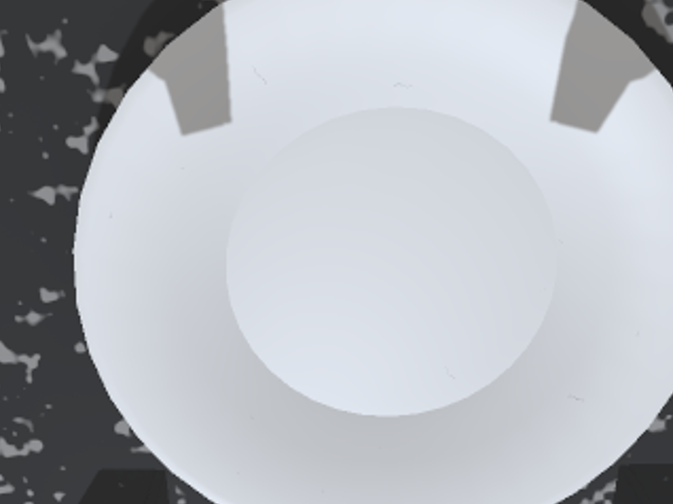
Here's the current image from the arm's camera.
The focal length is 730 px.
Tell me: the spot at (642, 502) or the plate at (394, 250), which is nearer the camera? the spot at (642, 502)
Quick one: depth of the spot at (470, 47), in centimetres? ~16.4 cm
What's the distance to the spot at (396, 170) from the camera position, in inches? ~7.2 in
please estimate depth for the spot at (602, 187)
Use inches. ~7.0 in
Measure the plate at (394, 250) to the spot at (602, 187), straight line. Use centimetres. ~5.3 cm
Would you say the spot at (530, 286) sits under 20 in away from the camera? yep
